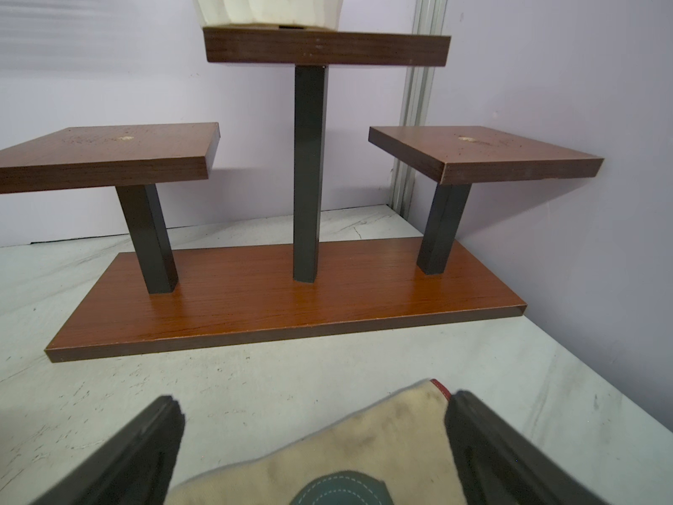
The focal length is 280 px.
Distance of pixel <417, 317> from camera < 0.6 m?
Yes.
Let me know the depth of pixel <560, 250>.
31.2 cm.
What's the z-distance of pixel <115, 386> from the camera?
22.3 cm.
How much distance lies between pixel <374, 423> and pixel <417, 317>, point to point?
11.8 cm.
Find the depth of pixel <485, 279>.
35.8 cm.
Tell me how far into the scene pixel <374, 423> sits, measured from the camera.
21.5 cm.
